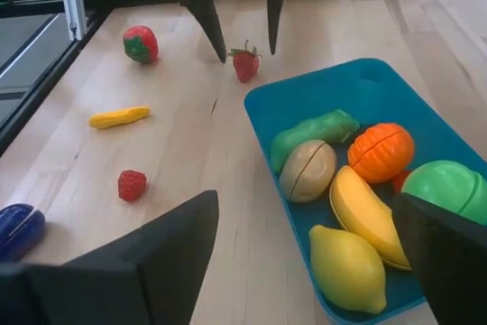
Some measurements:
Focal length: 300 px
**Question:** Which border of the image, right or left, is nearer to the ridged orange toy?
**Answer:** right

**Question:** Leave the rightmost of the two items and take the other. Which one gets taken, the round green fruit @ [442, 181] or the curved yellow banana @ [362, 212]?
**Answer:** the curved yellow banana

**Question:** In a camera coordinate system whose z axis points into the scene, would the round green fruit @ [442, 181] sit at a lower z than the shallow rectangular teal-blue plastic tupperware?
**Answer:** yes

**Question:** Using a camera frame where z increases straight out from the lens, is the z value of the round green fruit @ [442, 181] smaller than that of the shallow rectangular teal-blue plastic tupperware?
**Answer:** yes

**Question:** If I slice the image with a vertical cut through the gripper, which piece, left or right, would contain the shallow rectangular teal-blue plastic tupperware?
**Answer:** right

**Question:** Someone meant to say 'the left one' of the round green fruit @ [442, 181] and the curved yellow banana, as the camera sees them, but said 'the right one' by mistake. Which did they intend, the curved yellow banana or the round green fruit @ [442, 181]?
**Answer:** the curved yellow banana

